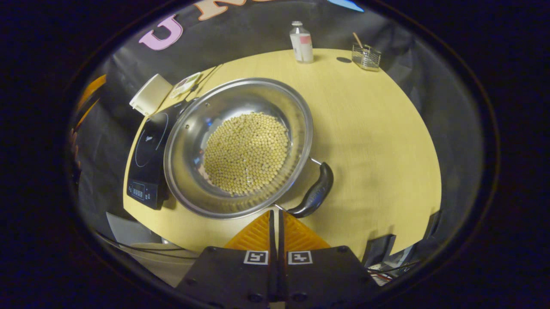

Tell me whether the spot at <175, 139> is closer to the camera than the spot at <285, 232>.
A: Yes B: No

B: No

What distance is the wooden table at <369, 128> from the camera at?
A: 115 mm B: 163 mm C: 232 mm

C: 232 mm

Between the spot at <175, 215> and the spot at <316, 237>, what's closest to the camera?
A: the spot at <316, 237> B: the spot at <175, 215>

A: the spot at <316, 237>

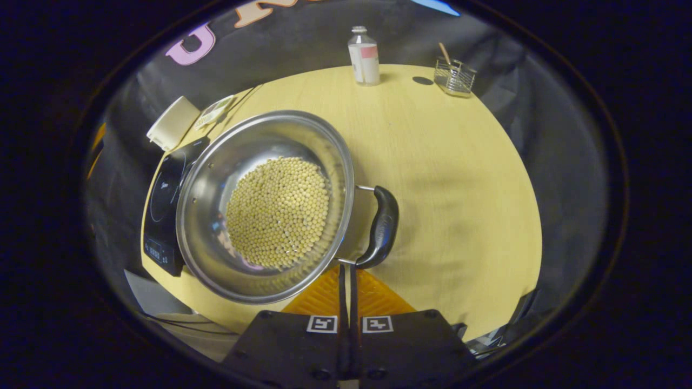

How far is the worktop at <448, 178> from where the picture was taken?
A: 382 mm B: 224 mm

B: 224 mm

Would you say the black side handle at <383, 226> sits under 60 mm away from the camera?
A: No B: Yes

A: No

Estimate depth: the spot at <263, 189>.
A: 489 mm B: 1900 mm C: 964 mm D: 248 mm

D: 248 mm

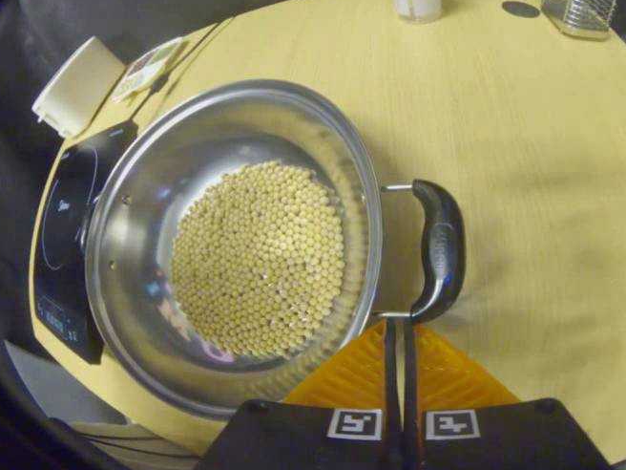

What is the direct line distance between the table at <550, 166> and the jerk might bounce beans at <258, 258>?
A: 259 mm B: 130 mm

A: 259 mm

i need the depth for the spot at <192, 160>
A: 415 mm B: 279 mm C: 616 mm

B: 279 mm

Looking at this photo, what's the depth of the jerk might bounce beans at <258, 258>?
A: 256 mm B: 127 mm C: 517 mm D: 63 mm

A: 256 mm

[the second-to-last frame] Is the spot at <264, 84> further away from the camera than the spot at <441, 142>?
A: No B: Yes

B: Yes

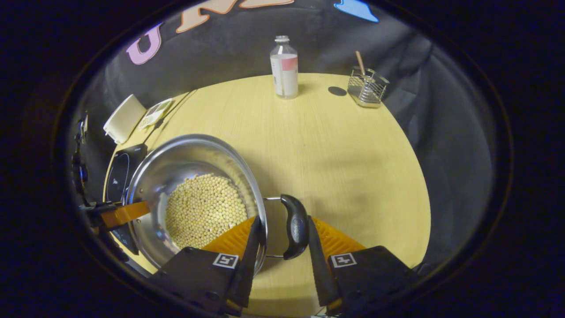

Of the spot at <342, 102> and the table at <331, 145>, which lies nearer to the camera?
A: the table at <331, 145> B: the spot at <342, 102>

A: the table at <331, 145>

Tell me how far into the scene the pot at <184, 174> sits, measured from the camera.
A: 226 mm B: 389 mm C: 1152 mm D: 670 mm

A: 226 mm

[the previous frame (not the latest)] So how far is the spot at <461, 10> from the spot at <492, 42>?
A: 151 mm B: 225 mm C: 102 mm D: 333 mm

C: 102 mm

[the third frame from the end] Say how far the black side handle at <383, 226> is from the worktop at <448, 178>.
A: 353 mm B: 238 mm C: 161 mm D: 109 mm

C: 161 mm

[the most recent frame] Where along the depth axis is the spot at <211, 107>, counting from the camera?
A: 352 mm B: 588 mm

A: 352 mm

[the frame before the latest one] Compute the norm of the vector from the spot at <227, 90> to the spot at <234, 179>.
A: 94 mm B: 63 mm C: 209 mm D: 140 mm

A: 94 mm

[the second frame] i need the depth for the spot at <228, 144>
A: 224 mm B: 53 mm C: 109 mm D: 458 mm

A: 224 mm

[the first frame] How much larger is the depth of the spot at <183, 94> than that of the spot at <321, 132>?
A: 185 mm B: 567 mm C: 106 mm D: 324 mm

A: 185 mm

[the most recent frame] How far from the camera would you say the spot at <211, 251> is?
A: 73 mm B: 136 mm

A: 73 mm

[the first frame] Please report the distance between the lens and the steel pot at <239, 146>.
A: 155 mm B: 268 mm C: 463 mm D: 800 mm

B: 268 mm

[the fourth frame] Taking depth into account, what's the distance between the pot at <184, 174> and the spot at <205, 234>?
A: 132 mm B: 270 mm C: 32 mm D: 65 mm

A: 132 mm

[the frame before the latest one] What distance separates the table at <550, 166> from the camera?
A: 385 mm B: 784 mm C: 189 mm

C: 189 mm

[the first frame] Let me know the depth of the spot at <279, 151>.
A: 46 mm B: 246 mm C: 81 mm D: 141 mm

B: 246 mm

